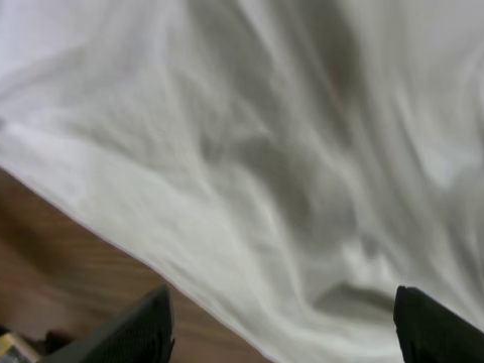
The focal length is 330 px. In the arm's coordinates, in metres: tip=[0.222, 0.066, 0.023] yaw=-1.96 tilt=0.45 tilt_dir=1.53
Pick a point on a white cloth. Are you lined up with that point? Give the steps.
White cloth: at (325, 151)
Where the gripper would land: (333, 222)
Offset right in the picture ~ -0.004 m
Offset up in the picture ~ 0.031 m
Picture right, in the arm's axes = (cos(yaw), sin(yaw)) = (cos(-1.96), sin(-1.96)) = (-0.379, -0.925)
Picture up, in the arm's axes = (-sin(yaw), cos(yaw)) = (0.925, -0.379)
Move = offset right * picture right + offset up * picture up = -0.004 * (-0.379, -0.925) + 0.031 * (0.925, -0.379) = (0.030, -0.008) m
New position = tip + move = (0.222, 0.066) + (0.030, -0.008) = (0.252, 0.058) m
Distance to move = sqrt(0.030**2 + (-0.008)**2) = 0.031 m
Lined up (within 0.02 m)? 0.031 >= 0.02, so no
